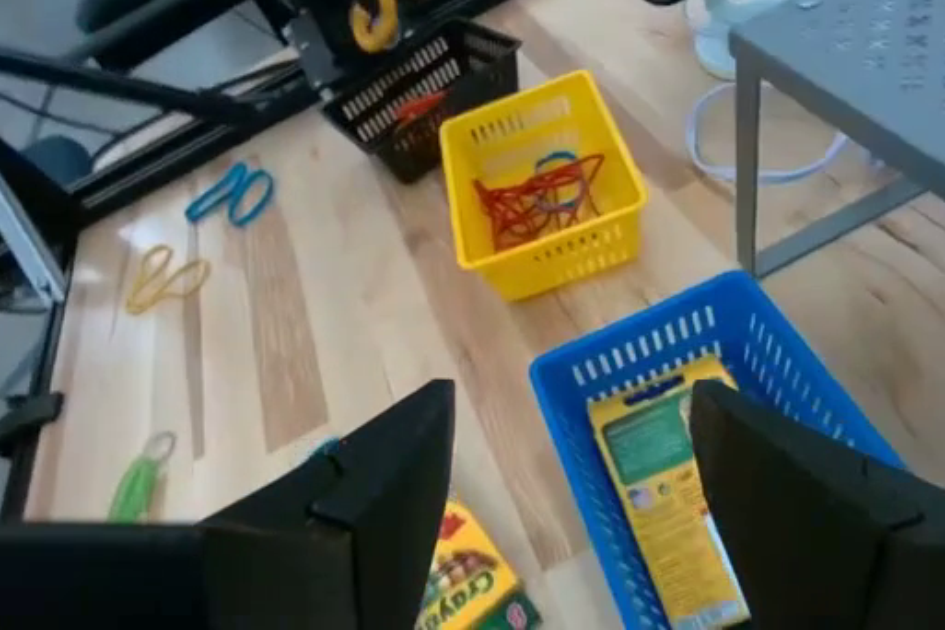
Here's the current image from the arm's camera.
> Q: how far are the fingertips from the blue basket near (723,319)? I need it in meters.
~0.21 m
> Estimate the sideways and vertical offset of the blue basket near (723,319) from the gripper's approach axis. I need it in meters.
0.09 m right, then 0.06 m down
